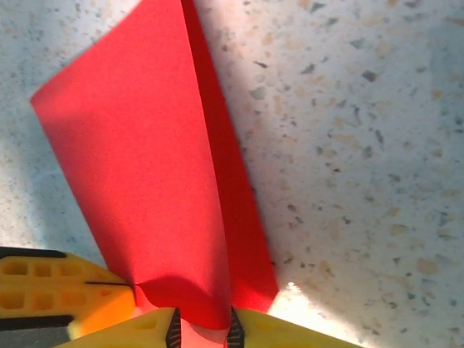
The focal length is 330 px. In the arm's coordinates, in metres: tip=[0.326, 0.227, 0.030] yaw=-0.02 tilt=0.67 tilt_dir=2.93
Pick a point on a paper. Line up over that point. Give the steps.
Paper: pixel (134, 118)
Going straight down, the gripper lands at: (242, 290)
Offset right in the image ≈ -0.047 m
Offset up in the image ≈ 0.053 m
Image right, in the arm's axes = (cos(yaw), sin(yaw)) = (cos(-0.02), sin(-0.02)) = (1.000, -0.020)
Image up, in the arm's axes = (-sin(yaw), cos(yaw)) = (0.020, 1.000)
Move = offset right × image right + offset up × image up = -0.047 × (1.000, -0.020) + 0.053 × (0.020, 1.000) = (-0.046, 0.054) m
Target = tip + move = (0.326, 0.227) + (-0.046, 0.054) = (0.280, 0.281) m
Length of the move = √((-0.046)² + 0.054²) = 0.071 m
Already lined up (within 0.02 m)? 0.071 ≥ 0.02, so no
